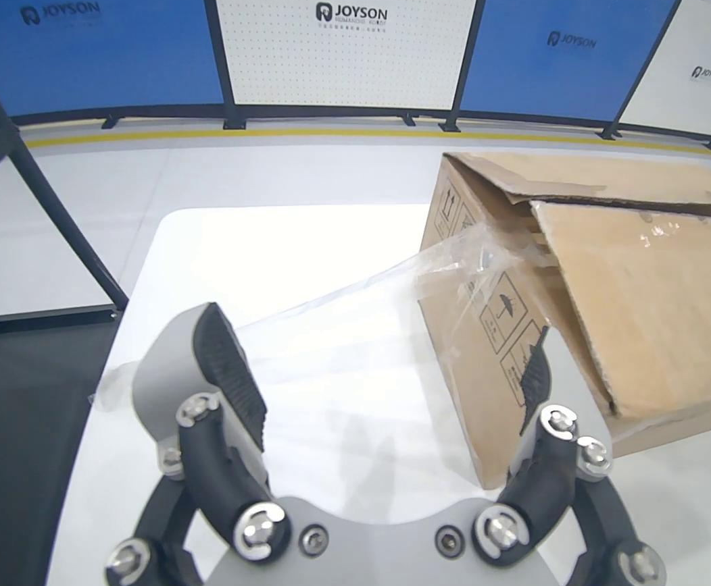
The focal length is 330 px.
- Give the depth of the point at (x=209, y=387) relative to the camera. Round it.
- 8 centimeters.
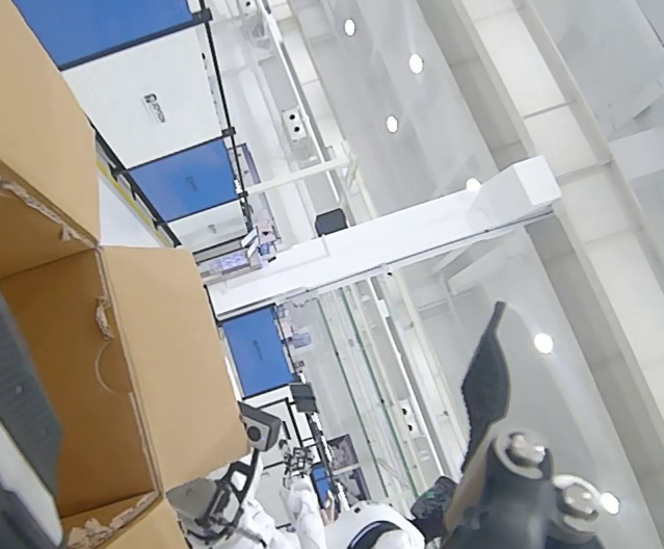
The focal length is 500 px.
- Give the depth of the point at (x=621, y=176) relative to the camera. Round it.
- 489 centimeters.
